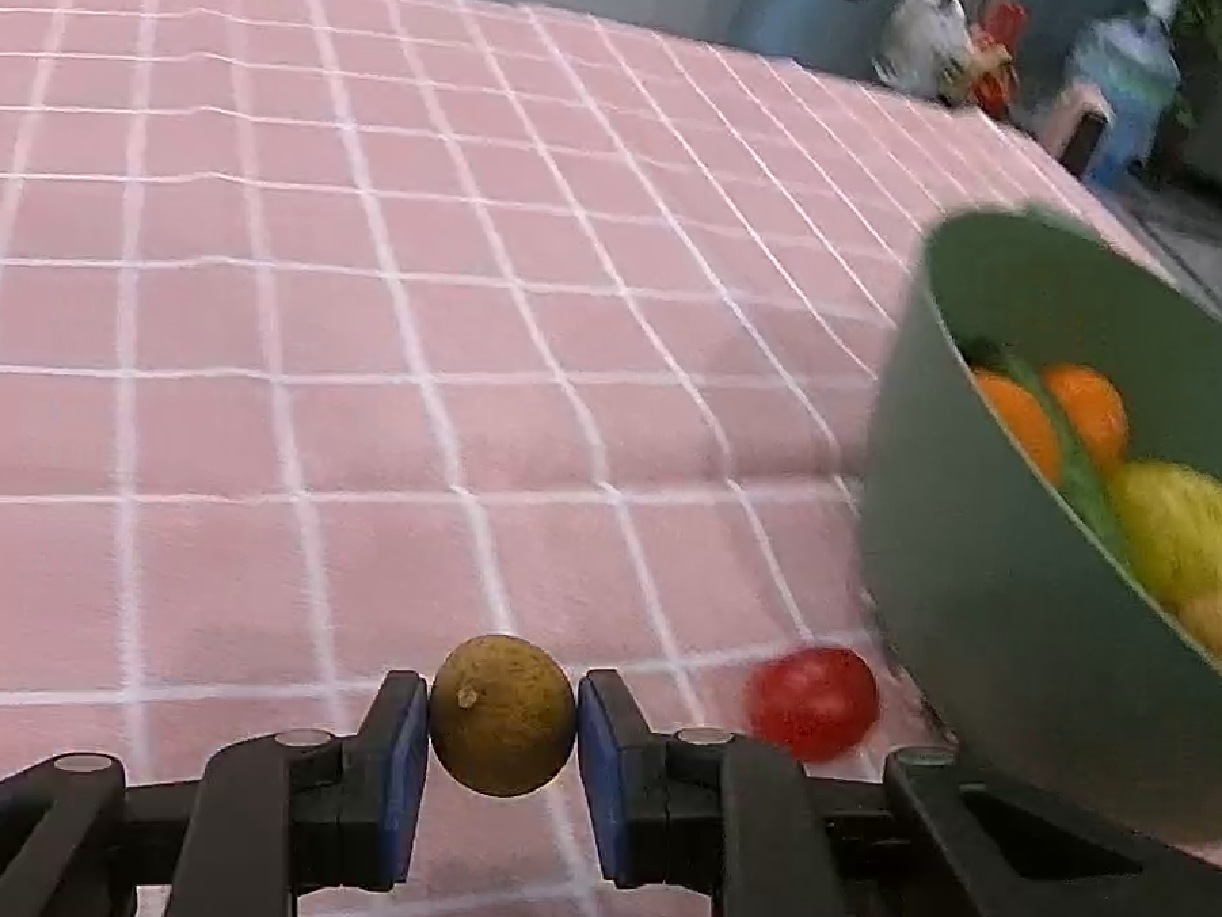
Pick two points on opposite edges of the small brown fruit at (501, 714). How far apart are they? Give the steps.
Real span ≈ 2.5 cm
Edge pixels: (501, 635), (501, 796)
Apparent span = 796 - 635 = 161 px
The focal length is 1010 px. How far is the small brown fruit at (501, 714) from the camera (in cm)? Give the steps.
Distance from the camera = focal length × real span / apparent span = 1010 × 2.5 / 161 = 15.7 cm
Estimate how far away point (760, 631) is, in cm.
23.7
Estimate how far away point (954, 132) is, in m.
0.589
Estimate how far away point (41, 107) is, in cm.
31.7
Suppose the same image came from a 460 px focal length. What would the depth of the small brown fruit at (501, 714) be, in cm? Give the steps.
Distance from the camera = focal length × real span / apparent span = 460 × 2.5 / 161 = 7.1 cm
